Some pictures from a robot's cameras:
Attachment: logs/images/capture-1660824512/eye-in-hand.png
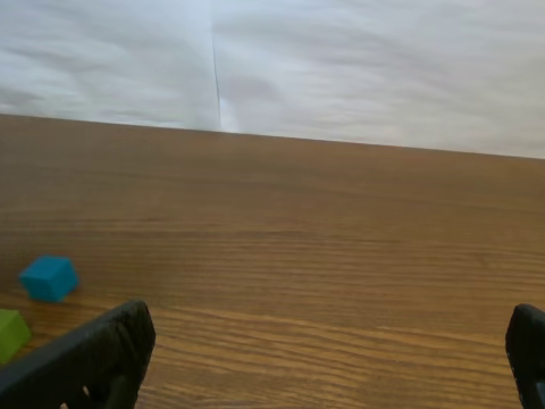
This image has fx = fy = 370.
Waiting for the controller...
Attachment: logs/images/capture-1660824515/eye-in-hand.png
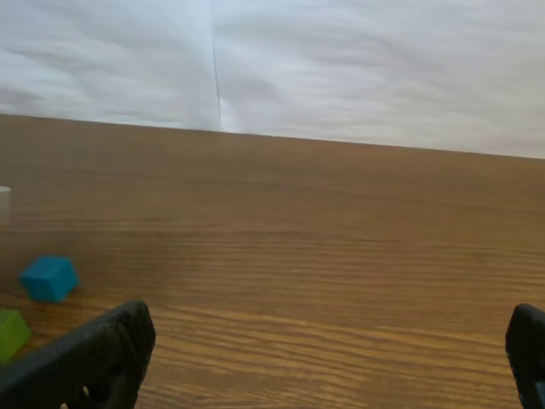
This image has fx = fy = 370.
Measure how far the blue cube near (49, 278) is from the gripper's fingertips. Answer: approx. 30.9 centimetres
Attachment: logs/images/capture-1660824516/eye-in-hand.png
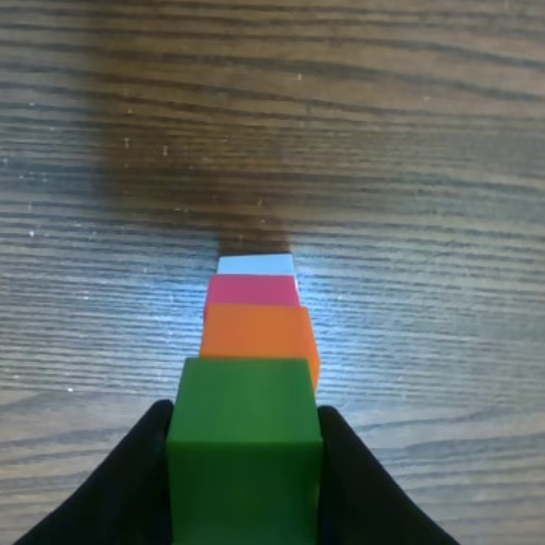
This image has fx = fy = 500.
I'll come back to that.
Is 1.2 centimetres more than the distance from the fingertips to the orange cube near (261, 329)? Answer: no
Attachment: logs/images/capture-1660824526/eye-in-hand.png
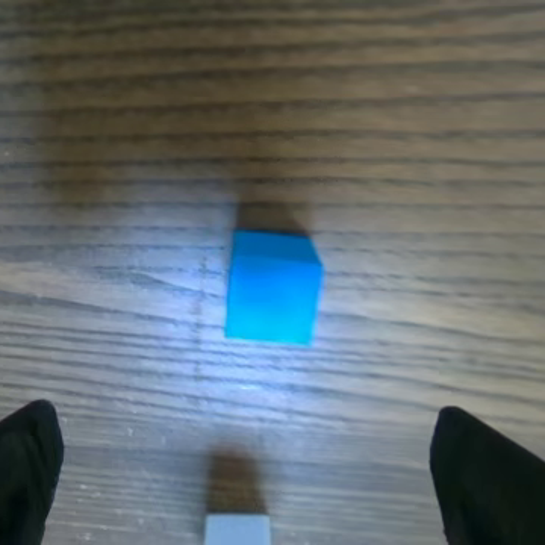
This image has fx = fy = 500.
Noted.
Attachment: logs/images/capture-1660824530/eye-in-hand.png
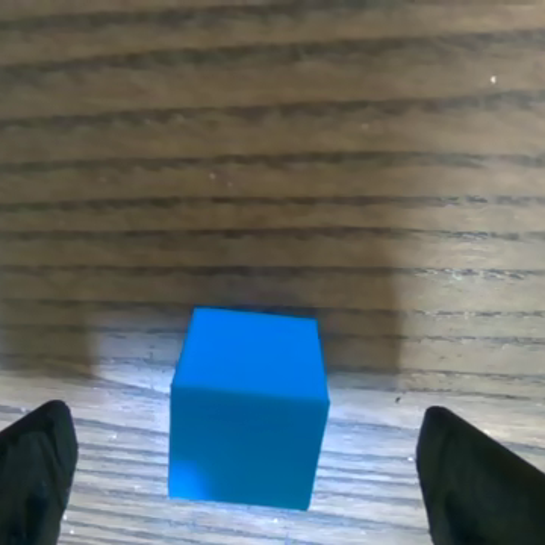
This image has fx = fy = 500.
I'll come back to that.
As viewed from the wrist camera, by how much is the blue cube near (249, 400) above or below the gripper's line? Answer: up by 1.8 centimetres
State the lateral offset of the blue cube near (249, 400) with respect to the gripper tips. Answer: right by 0.1 centimetres
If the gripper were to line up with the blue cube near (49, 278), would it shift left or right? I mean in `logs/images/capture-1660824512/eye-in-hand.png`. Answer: left
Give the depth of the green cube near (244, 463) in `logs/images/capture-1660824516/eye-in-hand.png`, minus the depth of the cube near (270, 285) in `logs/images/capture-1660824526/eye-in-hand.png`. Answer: -6.3 centimetres
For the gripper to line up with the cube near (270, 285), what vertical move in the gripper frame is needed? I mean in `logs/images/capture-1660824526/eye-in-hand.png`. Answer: up by 0.5 centimetres
